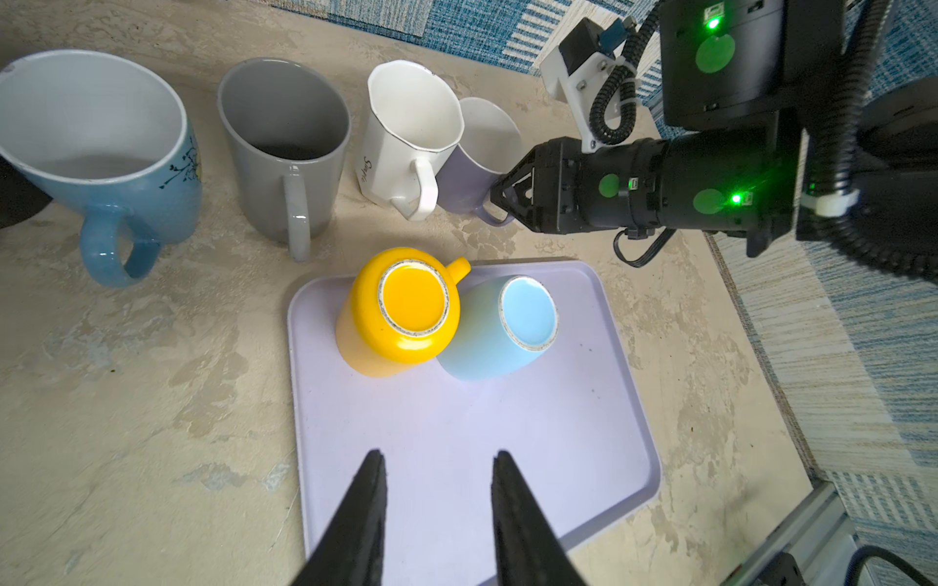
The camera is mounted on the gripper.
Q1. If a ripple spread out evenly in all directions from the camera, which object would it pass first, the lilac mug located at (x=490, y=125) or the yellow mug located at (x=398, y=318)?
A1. The yellow mug

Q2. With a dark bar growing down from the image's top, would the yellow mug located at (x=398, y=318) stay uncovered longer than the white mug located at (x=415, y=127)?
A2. Yes

